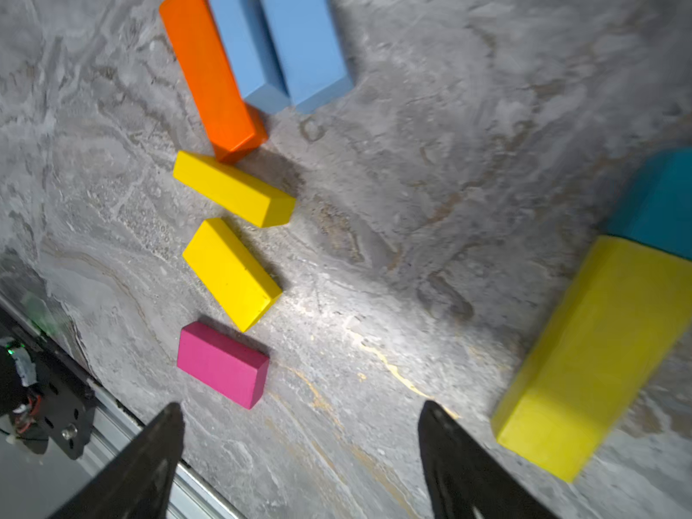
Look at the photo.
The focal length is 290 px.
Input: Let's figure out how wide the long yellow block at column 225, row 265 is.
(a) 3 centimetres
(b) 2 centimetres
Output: (a)
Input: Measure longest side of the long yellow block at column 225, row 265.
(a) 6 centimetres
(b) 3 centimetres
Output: (a)
